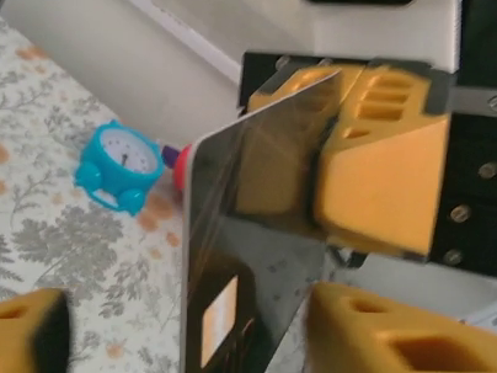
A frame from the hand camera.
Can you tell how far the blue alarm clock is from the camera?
From the lens, the blue alarm clock is about 59.3 cm away.
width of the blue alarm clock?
A grasp on the blue alarm clock requires a jaw opening of about 9.8 cm.
